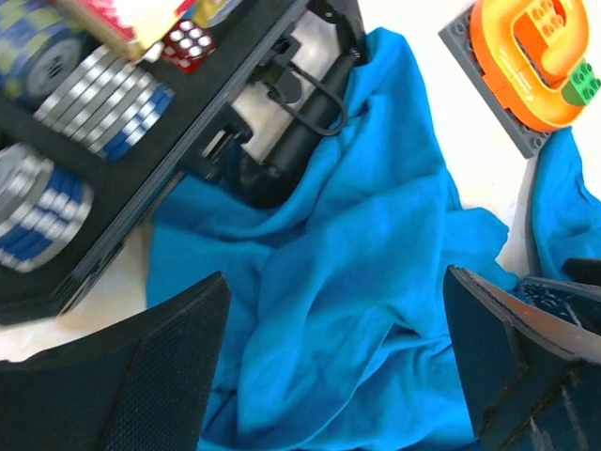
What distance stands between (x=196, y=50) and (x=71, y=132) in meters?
0.06

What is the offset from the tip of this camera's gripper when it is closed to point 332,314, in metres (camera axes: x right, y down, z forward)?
(0.002, 0.026, 0.058)

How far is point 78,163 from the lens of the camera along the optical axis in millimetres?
167

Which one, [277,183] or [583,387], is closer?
[583,387]

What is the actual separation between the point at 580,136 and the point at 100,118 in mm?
394

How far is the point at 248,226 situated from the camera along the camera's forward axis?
0.22m

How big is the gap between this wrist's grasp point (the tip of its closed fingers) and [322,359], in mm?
81

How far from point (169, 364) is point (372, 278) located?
0.13 metres

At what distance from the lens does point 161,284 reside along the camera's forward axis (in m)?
0.21

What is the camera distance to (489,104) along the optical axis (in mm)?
317

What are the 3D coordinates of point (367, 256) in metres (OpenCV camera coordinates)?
(0.036, 0.017, 0.211)

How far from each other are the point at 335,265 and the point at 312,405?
0.07 m

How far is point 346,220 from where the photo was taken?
21.1 cm

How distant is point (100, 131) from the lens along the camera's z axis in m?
0.16

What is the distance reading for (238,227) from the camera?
22.0 cm

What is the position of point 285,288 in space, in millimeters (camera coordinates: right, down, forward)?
(-7, 32, 208)

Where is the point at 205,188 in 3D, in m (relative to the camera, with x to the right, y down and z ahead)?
(-0.050, -0.020, 0.220)

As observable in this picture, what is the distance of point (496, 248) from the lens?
269mm

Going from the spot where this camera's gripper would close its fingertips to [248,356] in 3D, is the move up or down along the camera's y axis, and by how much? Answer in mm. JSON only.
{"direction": "down", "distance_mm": 44}

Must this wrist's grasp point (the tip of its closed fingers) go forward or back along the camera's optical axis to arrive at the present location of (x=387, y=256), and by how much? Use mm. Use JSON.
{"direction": "forward", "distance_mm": 61}

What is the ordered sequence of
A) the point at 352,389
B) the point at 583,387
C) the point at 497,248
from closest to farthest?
the point at 583,387
the point at 352,389
the point at 497,248

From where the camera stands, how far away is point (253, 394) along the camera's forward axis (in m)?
0.20

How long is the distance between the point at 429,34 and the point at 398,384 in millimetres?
258

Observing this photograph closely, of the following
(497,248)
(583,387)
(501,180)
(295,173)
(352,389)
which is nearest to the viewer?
(583,387)

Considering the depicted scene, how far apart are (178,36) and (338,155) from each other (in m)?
0.10

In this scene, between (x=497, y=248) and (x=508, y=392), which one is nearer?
(x=508, y=392)

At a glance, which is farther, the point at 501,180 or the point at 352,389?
the point at 501,180
